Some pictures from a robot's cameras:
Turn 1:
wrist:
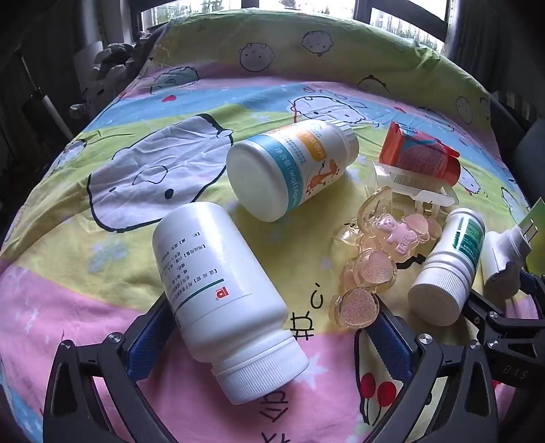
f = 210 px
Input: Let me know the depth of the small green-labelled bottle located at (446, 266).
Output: about 81 millimetres
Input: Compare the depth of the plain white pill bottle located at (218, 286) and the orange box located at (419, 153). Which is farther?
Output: the orange box
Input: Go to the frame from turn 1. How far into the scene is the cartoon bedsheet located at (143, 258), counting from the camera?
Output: about 117 millimetres
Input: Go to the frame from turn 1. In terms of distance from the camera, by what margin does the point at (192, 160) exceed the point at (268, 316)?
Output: about 107 millimetres
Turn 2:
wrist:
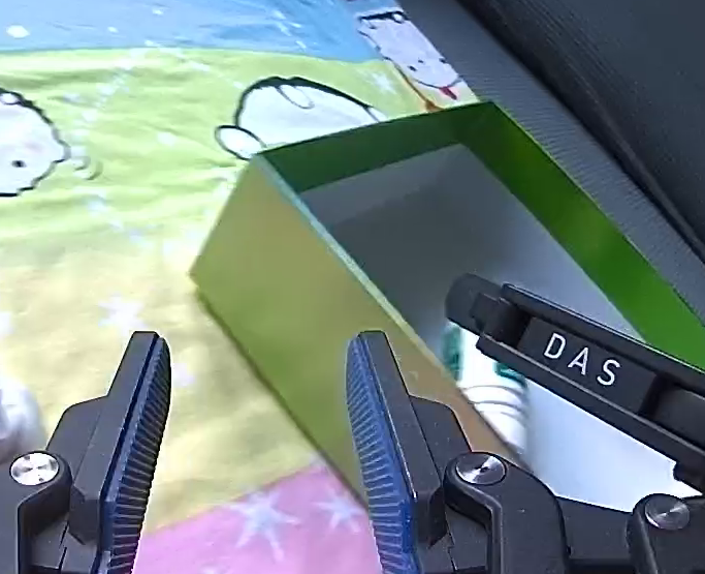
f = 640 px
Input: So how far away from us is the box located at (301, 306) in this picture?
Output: about 225 millimetres
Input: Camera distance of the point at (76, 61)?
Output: about 304 millimetres
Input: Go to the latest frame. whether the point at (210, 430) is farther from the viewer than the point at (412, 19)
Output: no
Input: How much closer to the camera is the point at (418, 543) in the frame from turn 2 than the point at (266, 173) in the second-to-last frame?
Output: 21 millimetres
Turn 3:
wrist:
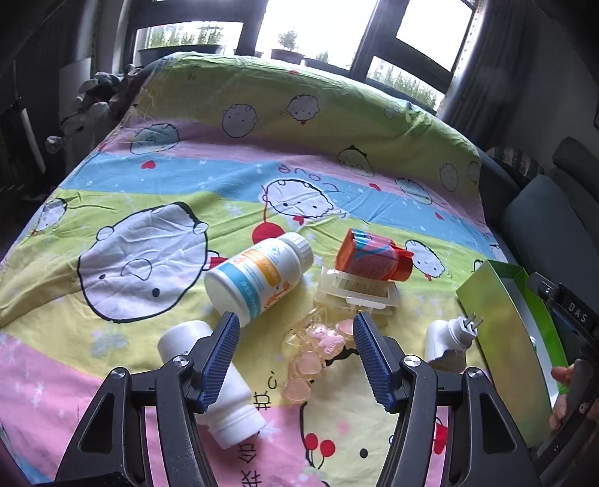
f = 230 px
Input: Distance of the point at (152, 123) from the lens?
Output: about 350 millimetres
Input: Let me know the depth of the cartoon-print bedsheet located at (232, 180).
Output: about 310 millimetres
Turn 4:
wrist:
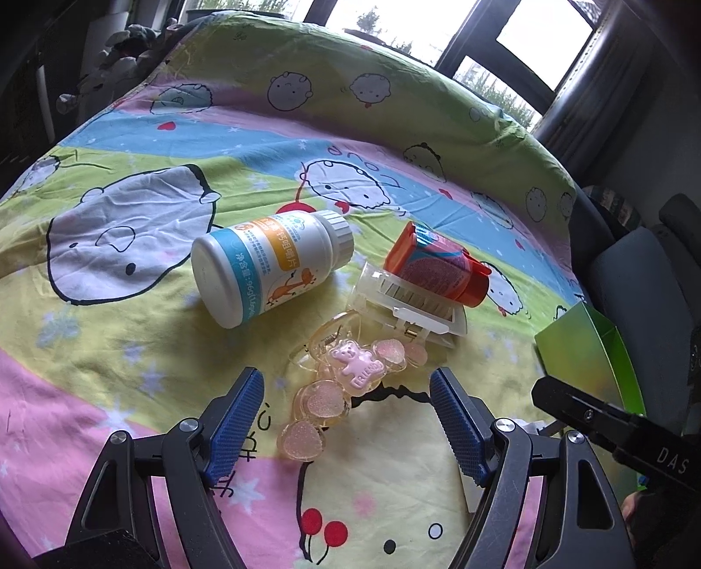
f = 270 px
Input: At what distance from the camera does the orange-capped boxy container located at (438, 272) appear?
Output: about 186 millimetres
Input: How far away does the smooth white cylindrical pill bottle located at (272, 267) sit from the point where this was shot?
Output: about 127 millimetres
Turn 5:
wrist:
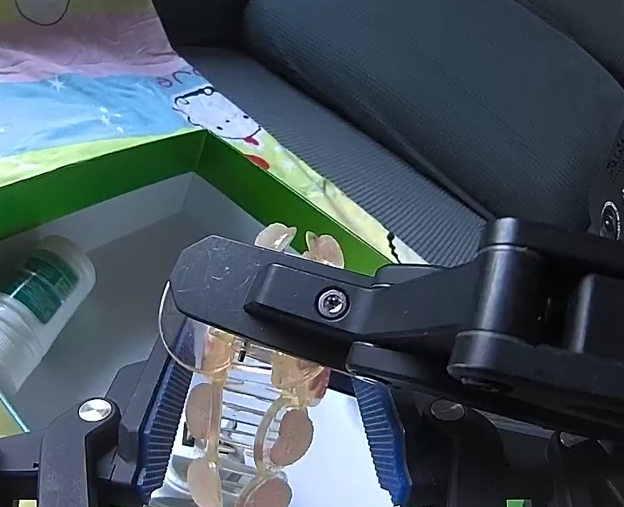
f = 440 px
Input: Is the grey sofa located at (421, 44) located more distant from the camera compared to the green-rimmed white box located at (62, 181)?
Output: yes
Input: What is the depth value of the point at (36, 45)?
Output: about 385 millimetres
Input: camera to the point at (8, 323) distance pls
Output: about 157 millimetres
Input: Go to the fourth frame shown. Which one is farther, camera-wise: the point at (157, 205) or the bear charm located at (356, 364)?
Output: the point at (157, 205)
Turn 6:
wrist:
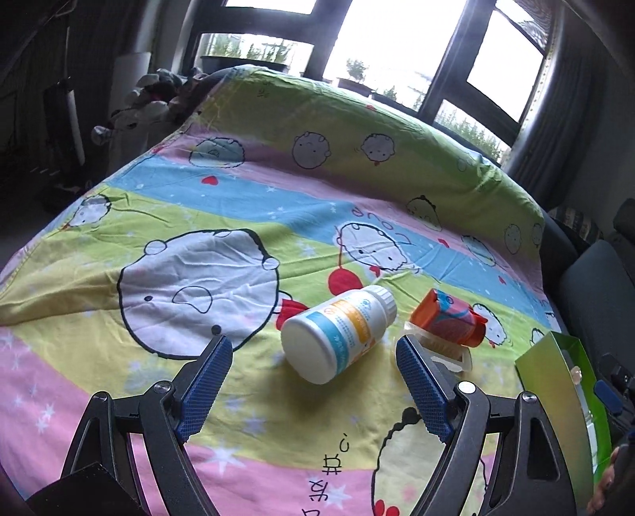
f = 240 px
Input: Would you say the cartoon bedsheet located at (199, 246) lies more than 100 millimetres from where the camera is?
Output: yes
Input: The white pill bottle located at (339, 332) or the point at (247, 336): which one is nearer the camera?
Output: the white pill bottle located at (339, 332)
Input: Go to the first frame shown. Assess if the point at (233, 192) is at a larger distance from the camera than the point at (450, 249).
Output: yes
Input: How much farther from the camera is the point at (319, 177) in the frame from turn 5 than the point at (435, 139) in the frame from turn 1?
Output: 328 millimetres
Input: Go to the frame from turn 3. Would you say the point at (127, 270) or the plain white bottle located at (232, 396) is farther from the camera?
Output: the point at (127, 270)
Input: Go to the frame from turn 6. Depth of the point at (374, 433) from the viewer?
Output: about 150 millimetres
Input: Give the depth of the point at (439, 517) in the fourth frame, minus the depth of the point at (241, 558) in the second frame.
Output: -93 millimetres
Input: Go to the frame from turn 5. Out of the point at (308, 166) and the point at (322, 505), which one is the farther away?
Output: the point at (308, 166)
